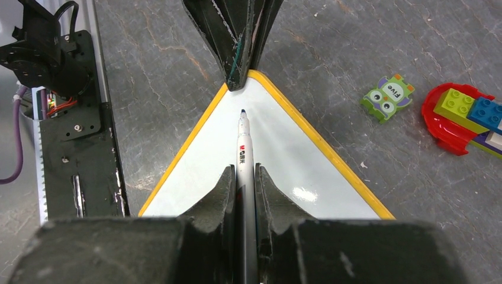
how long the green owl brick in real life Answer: ~67mm
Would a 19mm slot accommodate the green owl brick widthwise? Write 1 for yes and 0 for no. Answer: 0
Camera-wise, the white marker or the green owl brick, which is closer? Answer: the white marker
